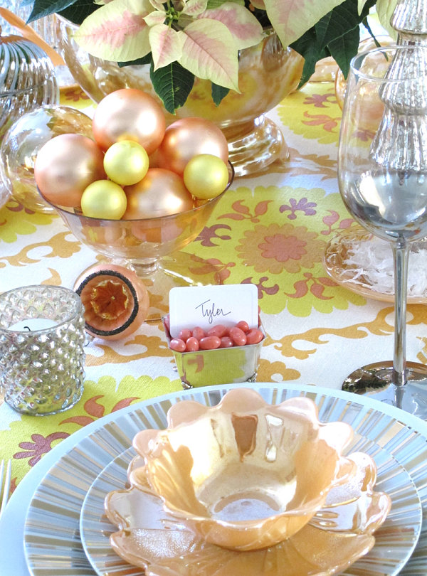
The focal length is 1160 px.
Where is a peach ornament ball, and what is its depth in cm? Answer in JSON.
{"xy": [67, 168], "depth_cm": 104.7}
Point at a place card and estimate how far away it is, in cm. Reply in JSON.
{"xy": [212, 306], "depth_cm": 99.3}
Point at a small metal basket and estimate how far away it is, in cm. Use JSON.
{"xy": [217, 363], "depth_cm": 97.2}
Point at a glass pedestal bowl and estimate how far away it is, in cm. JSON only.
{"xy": [230, 114], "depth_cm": 126.7}
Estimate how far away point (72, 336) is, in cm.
97.1
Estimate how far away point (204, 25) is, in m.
1.056
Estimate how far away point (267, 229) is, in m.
1.256
